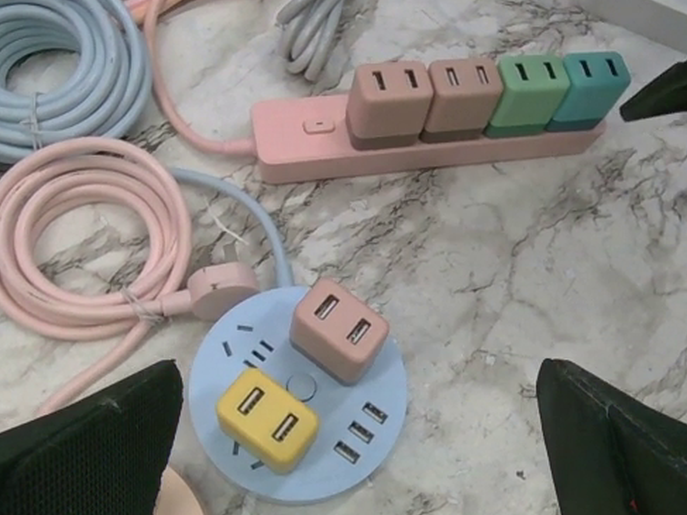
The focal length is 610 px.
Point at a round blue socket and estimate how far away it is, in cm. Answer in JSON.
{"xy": [360, 409], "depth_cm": 30.4}
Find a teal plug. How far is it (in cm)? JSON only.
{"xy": [597, 71], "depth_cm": 35.6}
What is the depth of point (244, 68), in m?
0.398
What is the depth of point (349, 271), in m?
0.361
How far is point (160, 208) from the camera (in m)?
0.335
